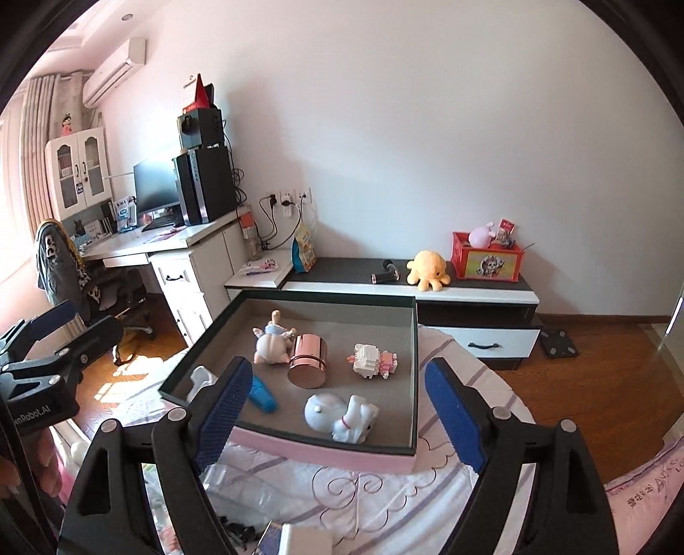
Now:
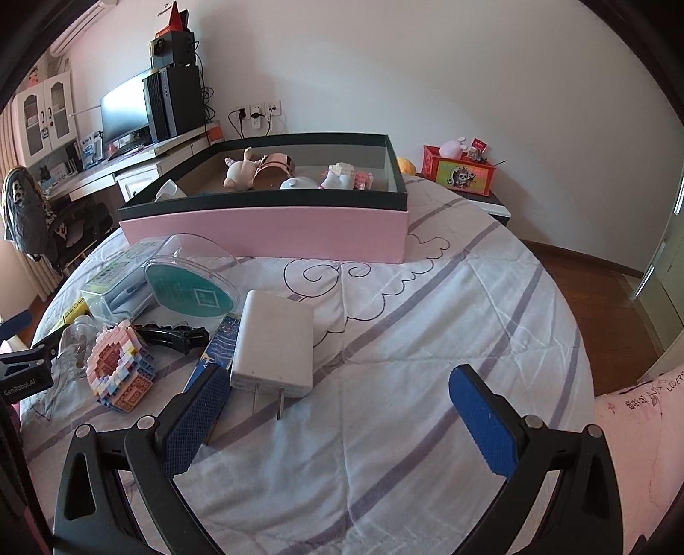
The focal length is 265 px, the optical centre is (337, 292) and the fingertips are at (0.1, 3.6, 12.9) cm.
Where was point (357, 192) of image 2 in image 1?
[371, 444]
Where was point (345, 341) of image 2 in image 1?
[354, 546]
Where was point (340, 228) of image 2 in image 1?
[359, 460]
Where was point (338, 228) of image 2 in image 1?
[357, 460]
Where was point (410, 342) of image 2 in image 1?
[398, 550]
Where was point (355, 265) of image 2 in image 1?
[370, 478]
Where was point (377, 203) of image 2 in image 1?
[388, 451]
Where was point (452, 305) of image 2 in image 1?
[439, 519]
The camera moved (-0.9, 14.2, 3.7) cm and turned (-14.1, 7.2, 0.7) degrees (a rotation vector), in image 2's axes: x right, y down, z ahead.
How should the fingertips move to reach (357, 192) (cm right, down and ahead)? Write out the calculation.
Match in image 1: (371, 444)
Lens distortion: too large to triangulate
Depth ≈ 17.1 cm
Right of the camera ≈ 1.4 cm
Down from the camera ≈ -6.8 cm
Offset = (right, down, depth) − fingertips = (1.4, -6.8, 17.1) − (0.1, 3.6, 12.9) = (1.3, -10.4, 4.2) cm
Between the fingers? no
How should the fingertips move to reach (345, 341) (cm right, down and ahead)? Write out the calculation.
Match in image 1: (354, 546)
Lens distortion: too large to triangulate
Depth ≈ 15.2 cm
Right of the camera = (x − centre x) × depth ÷ focal length = (345 − 337) × 15.2 ÷ 265 = 0.5 cm
Down from the camera = (y − centre y) × depth ÷ focal length = (341 − 292) × 15.2 ÷ 265 = 2.8 cm
Offset = (right, down, depth) − fingertips = (0.5, 2.8, 15.2) − (0.1, 3.6, 12.9) = (0.4, -0.8, 2.3) cm
Between the fingers? no
